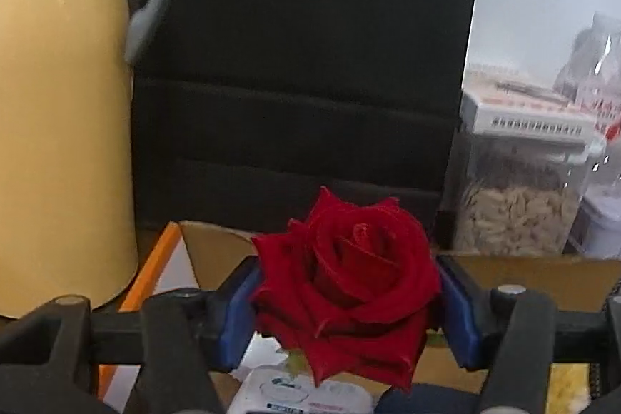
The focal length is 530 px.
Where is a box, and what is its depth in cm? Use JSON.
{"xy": [184, 239], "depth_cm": 29.9}
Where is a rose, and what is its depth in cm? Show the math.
Pixel: (347, 295)
Opposite edges: (261, 279), (439, 295)
Span in the image = sqrt((439 - 261)^2 + (295 - 279)^2) = 179 px
Physical span ≈ 4.3 cm
Distance from the camera = focal length * physical span / span in the image = 530 * 4.3 / 179 = 12.7 cm
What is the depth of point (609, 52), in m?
0.479
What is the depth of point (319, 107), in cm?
40.3
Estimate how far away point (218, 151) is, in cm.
41.3
